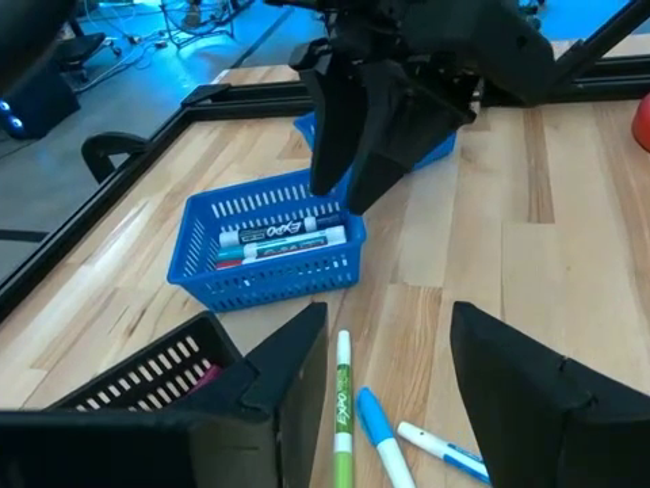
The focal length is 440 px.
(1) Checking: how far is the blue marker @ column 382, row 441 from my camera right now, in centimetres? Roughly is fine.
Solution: 26 centimetres
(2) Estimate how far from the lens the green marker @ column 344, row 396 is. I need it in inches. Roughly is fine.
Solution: 11 inches
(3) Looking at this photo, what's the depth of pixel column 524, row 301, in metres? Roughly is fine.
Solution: 0.31 metres
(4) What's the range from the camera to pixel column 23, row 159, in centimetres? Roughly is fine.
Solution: 298 centimetres
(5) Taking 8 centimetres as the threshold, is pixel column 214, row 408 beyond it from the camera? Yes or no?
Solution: No
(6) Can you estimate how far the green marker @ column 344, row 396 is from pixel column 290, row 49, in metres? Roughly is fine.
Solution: 3.53 metres
